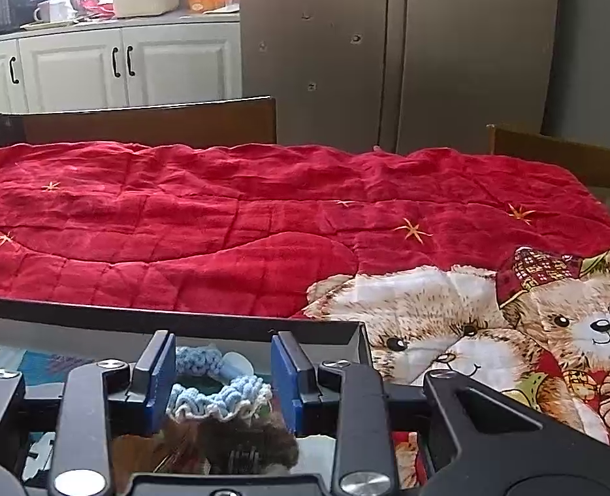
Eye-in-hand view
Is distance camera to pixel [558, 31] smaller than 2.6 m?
yes
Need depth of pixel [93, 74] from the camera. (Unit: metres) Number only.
1.609
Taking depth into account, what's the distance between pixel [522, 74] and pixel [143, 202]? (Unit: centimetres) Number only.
124.6
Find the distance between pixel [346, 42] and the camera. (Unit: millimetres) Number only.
1230
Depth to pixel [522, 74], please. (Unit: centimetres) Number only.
126.3
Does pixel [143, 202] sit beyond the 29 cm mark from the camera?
yes
